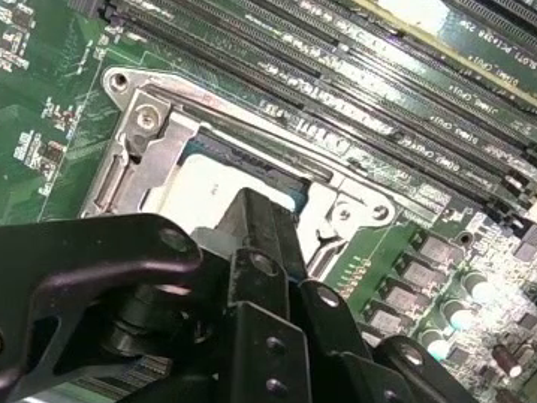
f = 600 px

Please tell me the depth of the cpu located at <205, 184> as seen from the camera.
19.0 centimetres
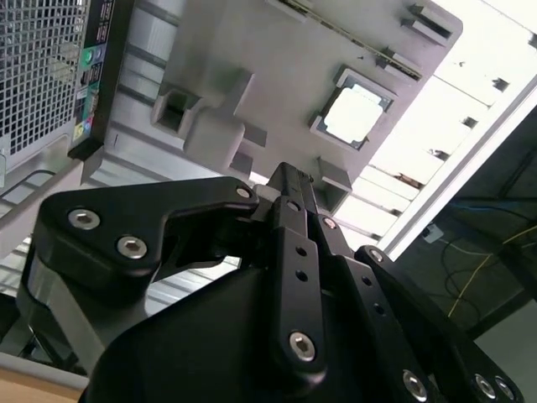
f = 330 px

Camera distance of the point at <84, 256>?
6.7 centimetres
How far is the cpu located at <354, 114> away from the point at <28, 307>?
28.1 centimetres
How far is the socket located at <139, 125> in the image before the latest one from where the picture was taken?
18.3 centimetres
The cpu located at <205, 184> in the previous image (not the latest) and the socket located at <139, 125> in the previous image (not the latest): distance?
2.8 centimetres
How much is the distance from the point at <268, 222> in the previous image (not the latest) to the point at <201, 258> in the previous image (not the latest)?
3.8 centimetres
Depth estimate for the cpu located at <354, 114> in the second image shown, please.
30.2 centimetres
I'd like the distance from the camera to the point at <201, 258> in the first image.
11.5 centimetres
